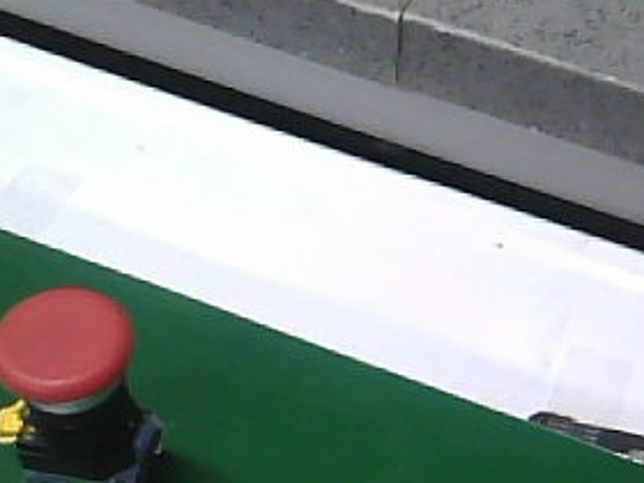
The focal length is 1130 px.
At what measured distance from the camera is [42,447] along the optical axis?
332 mm

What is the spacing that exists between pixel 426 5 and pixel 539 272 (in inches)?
5.18

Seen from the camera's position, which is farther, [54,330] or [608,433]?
[608,433]

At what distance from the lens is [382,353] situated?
492mm

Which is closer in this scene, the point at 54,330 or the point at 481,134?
the point at 54,330

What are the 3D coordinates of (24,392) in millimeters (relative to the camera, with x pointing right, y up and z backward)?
(-77, -39, -300)

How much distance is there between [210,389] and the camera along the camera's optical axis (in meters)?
0.392

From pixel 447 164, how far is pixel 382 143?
0.035 meters

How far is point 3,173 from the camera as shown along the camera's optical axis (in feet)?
1.855

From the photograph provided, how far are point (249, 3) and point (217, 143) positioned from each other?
0.265 feet

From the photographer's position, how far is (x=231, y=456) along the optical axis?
1.226ft

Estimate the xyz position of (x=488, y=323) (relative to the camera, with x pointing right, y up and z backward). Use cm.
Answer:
(7.5, -3.7, -50.3)

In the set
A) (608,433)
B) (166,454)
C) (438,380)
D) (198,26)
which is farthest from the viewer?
(198,26)

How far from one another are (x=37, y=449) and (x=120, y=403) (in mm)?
29

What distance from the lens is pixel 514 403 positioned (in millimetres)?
472

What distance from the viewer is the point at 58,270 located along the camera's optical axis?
1.403 feet

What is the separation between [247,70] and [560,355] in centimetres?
21.7

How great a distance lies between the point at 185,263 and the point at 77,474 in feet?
0.652

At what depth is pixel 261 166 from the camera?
572mm

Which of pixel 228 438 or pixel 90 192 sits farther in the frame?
pixel 90 192

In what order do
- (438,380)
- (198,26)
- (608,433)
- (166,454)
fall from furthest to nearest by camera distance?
1. (198,26)
2. (438,380)
3. (608,433)
4. (166,454)

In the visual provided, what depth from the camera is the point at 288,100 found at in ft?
1.916

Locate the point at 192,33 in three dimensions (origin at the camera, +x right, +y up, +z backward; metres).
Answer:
(-0.064, 0.103, -0.579)
